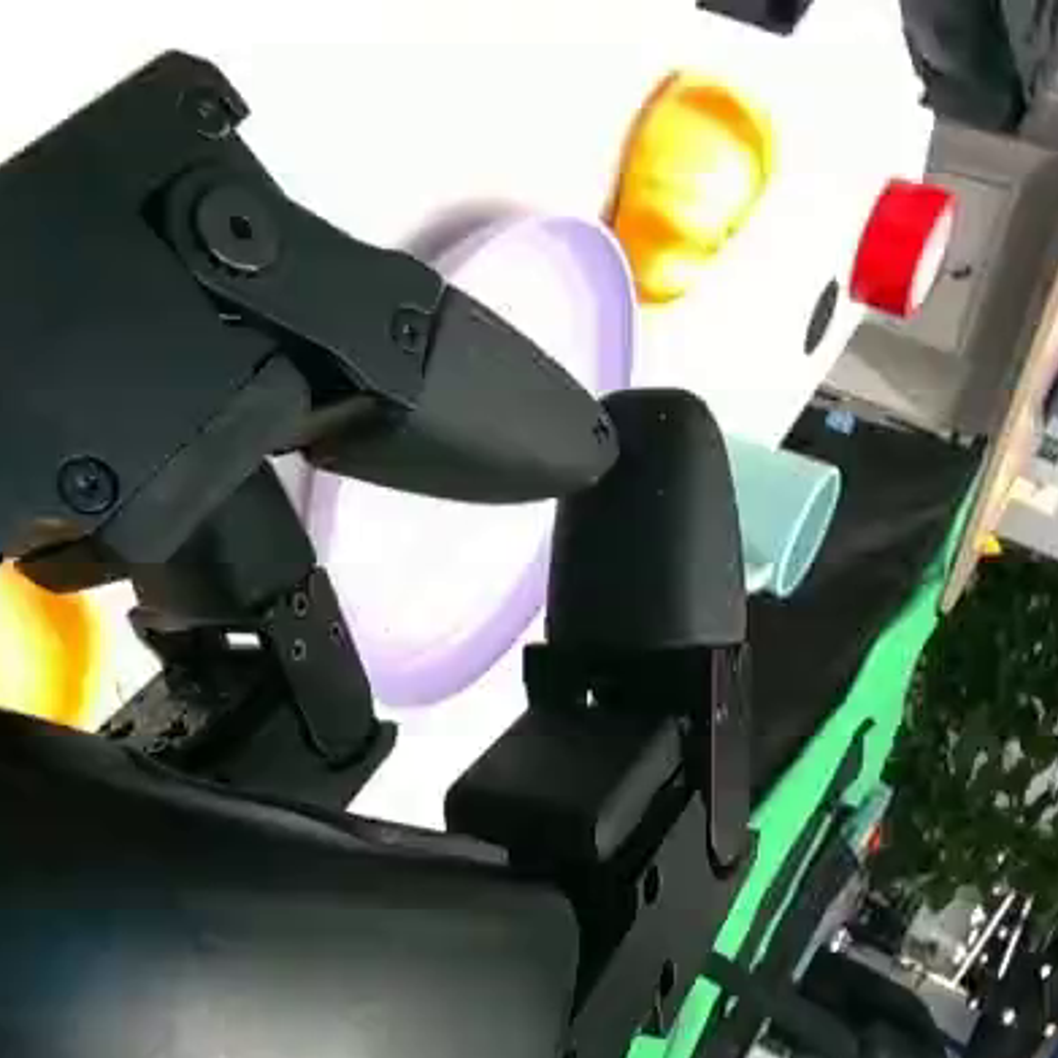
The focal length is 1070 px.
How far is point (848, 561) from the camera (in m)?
1.10
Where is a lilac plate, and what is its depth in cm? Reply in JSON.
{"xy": [442, 583], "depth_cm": 44.2}
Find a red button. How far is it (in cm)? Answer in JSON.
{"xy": [902, 250], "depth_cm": 76.8}
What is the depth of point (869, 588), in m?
1.08
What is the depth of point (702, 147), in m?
0.42
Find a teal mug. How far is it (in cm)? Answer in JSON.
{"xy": [786, 518], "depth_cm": 57.1}
